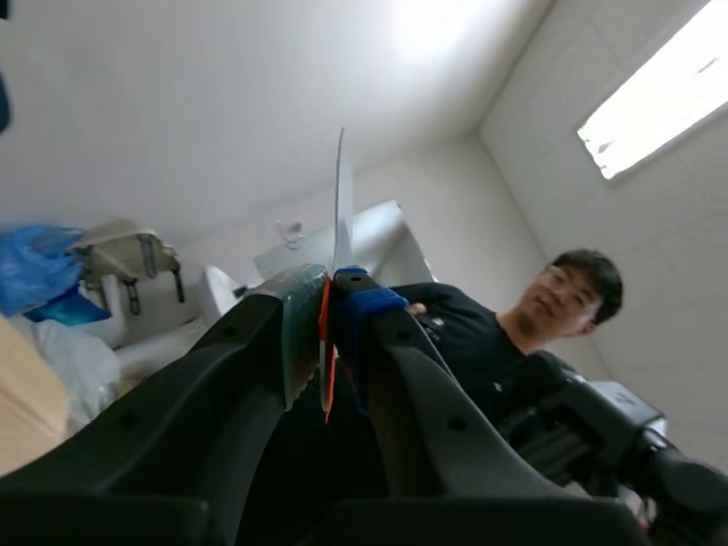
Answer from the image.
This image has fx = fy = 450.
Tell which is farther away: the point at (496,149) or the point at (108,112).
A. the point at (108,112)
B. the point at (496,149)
B

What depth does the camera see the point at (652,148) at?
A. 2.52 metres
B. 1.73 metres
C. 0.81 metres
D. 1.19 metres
B

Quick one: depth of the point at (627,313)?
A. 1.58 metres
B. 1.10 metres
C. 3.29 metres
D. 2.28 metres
D

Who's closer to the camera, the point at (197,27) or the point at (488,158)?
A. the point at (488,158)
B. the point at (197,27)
B

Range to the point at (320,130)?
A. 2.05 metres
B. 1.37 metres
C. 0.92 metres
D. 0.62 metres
A

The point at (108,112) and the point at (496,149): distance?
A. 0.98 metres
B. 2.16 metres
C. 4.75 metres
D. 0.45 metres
B

